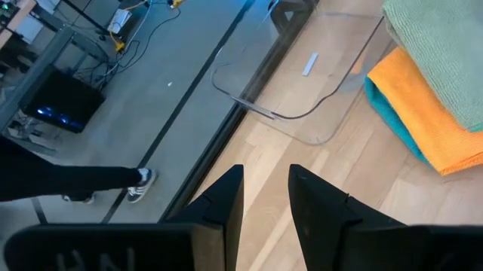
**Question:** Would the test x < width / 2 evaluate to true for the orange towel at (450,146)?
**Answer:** No

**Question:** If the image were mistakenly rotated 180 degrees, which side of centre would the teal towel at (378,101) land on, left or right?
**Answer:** Left

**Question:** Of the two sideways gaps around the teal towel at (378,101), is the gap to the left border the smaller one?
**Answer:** No

